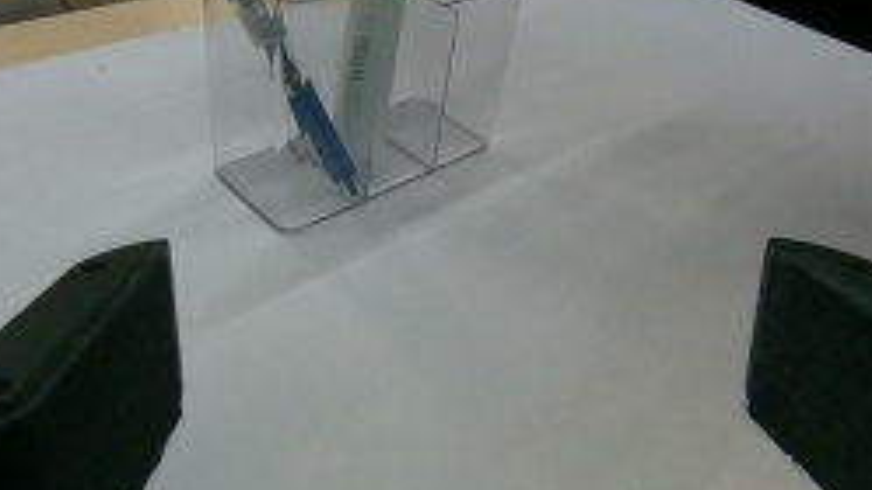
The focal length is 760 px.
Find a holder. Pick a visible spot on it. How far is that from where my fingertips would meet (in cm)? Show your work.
Where the fingertips would meet: at (470, 278), depth ≈ 11.4 cm
Holder: at (393, 47), depth ≈ 29.3 cm
Forward = object depth - fingertip depth = 29.3 - 11.4 = 17.9 cm
Right of the fingertips ≈ -1.4 cm
Down from the fingertips ≈ -7.7 cm
Total distance = √(forward² + right² + down²) = √(17.9² + (-1.4)² + (-7.7)²) = 19.5 cm
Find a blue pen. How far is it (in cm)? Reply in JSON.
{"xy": [264, 26], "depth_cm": 26.7}
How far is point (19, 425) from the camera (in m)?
0.063
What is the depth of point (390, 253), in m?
0.314
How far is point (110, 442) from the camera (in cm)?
7.8
